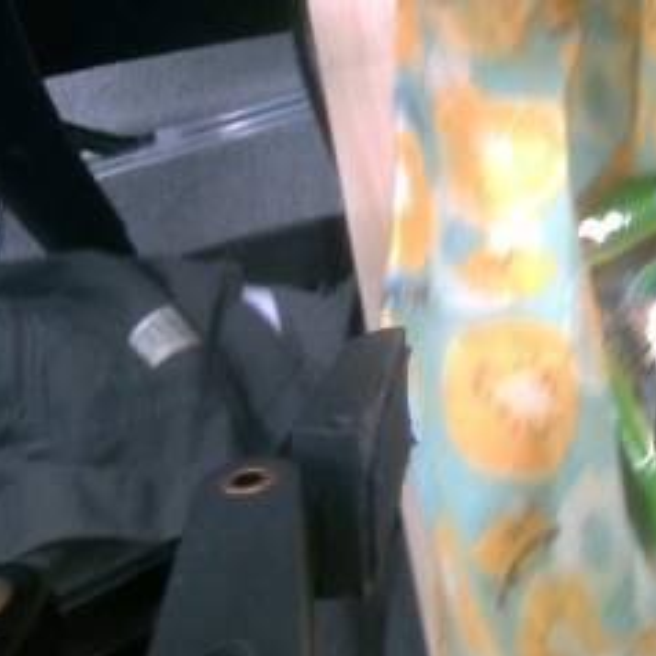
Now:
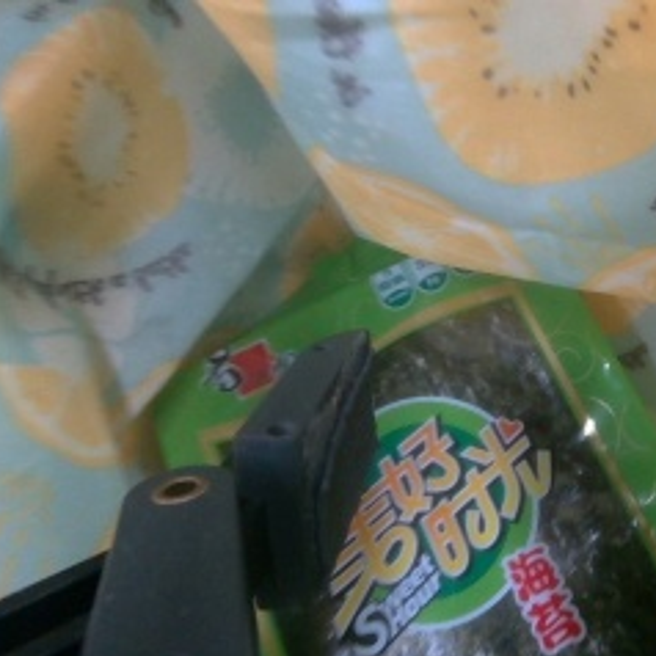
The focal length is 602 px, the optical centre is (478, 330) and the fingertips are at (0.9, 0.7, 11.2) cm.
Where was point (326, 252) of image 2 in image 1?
[624, 180]
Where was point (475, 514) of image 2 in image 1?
out of view
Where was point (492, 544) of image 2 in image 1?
out of view
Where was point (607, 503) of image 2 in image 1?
out of view
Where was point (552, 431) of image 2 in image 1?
out of view
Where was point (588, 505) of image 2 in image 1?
out of view
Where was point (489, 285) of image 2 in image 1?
out of view
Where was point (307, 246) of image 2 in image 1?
[609, 172]
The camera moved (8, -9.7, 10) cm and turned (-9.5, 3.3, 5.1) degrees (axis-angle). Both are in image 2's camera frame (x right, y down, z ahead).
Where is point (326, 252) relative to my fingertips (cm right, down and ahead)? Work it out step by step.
In image 1: (624, 180)
Lens distortion: small
Corrected for the turn = (624, 180) rotated by (9.5, -3.3, -5.1) degrees = (576, 59)
Shift in x = 576 - 326 = 250 px
Pixels from centre = 576 - 478 = 98 px
Depth = (focal length * move right - pixels from centre * move ahead) / shift = (602 * 8 - 98 * 10) / 250 = (4816 - 980) / 250 = 3836 / 250 = 15.3 cm
Right of the camera = (x - centre x) * depth / focal length = (326 - 478) * 15.3 / 602 = -3.9 cm
Down from the camera = (y - centre y) * depth / focal length = (252 - 330) * 15.3 / 602 = -2.0 cm
Offset = (right, down, depth) - fingertips = (-3.9, -2.0, 15.3) - (0.9, 0.7, 11.2) = (-4.8, -2.7, 4.1) cm
Between the fingers? no
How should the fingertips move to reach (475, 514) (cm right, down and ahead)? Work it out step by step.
In image 1: out of view, so can't triangulate
Depth by eye: about 13.3 cm
Right of the camera = (x - centre x) * depth / focal length = (475 - 478) * 13.3 / 602 = -0.1 cm
Down from the camera = (y - centre y) * depth / focal length = (514 - 330) * 13.3 / 602 = 4.1 cm
Offset = (right, down, depth) - fingertips = (-0.1, 4.1, 13.3) - (0.9, 0.7, 11.2) = (-1.0, 3.4, 2.1) cm
Between the fingers? no
